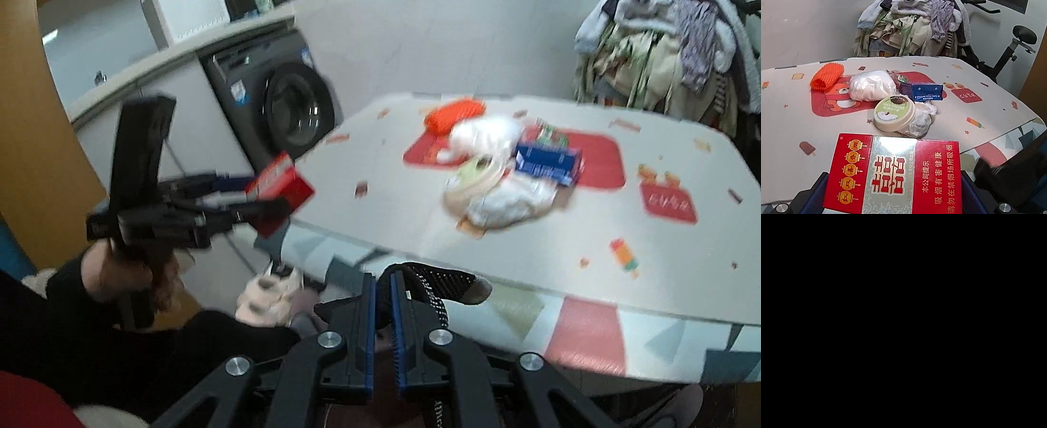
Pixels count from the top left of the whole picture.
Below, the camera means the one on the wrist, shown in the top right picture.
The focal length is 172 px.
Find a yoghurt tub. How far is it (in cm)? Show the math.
Pixel: (894, 112)
Edge pixels: (873, 112), (914, 115)
Span in the image = sqrt((914 - 873)**2 + (115 - 112)**2) = 41 px
Real span ~ 8.4 cm
Distance = focal length * real span / span in the image = 172 * 8.4 / 41 = 35.2 cm
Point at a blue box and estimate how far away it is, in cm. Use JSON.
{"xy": [921, 90], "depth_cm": 37.4}
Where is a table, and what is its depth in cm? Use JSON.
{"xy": [769, 136], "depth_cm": 28.6}
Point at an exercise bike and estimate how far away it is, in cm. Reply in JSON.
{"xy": [1013, 48], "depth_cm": 93.6}
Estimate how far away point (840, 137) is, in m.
0.122
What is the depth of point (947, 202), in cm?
9.2
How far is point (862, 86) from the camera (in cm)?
37.1
